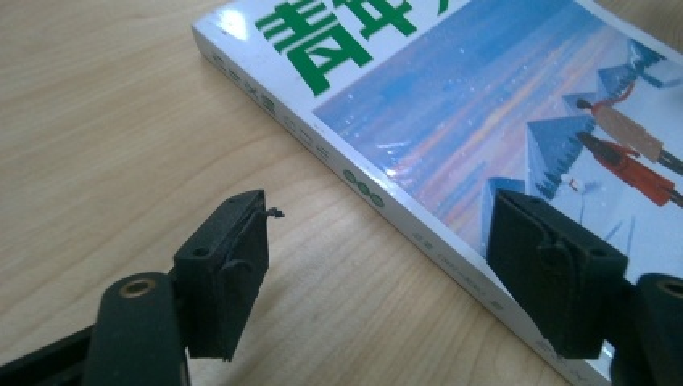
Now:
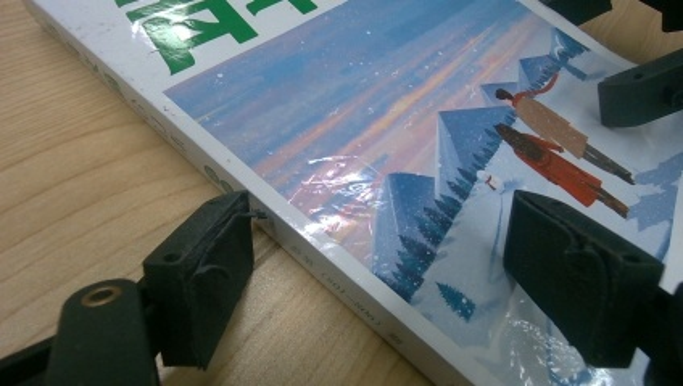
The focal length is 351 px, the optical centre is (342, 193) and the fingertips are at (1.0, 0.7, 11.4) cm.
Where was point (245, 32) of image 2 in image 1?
[363, 57]
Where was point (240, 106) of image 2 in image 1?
[369, 122]
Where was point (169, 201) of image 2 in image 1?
[315, 196]
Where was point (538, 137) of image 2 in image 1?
[616, 143]
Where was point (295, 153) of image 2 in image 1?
[415, 161]
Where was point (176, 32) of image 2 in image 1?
[312, 60]
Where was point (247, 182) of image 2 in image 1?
[382, 184]
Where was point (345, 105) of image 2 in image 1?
[449, 119]
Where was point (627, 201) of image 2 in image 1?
out of view
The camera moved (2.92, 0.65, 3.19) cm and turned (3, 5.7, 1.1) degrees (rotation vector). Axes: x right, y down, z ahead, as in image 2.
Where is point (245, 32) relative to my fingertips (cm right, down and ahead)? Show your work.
In image 1: (363, 57)
Lens distortion: small
Without the rotation = (363, 57) rotated by (-3, -5.7, -1.1) degrees = (326, 78)
Disparity in x = 326 - 245 = 81 px
Pixels from centre = 326 - 342 = -16 px
Depth = (focal length · move right - pixels from centre · move ahead) / disparity = (351 · 2.92 - (-16) · 3.19) / 81 = (1024.92 - (-51.04)) / 81 = 1075.96 / 81 = 13.3 cm
Right of the camera = (x - centre x) · depth / focal length = (245 - 342) · 13.3 / 351 = -3.7 cm
Down from the camera = (y - centre y) · depth / focal length = (32 - 193) · 13.3 / 351 = -6.1 cm
Offset = (right, down, depth) - fingertips = (-3.7, -6.1, 13.3) - (1.0, 0.7, 11.4) = (-4.7, -6.8, 1.9) cm
Between the fingers? no
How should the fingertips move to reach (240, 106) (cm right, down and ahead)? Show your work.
In image 1: (369, 122)
Lens distortion: small
Without the rotation = (369, 122) rotated by (-3, -5.7, -1.1) degrees = (333, 141)
Disparity in x = 333 - 240 = 93 px
Pixels from centre = 333 - 342 = -9 px
Depth = (focal length · move right - pixels from centre · move ahead) / disparity = (351 · 2.92 - (-9) · 3.19) / 93 = (1024.92 - (-28.71)) / 93 = 1053.63 / 93 = 11.3 cm
Right of the camera = (x - centre x) · depth / focal length = (240 - 342) · 11.3 / 351 = -3.3 cm
Down from the camera = (y - centre y) · depth / focal length = (106 - 193) · 11.3 / 351 = -2.8 cm
Offset = (right, down, depth) - fingertips = (-3.3, -2.8, 11.3) - (1.0, 0.7, 11.4) = (-4.3, -3.5, -0.1) cm
Between the fingers? no
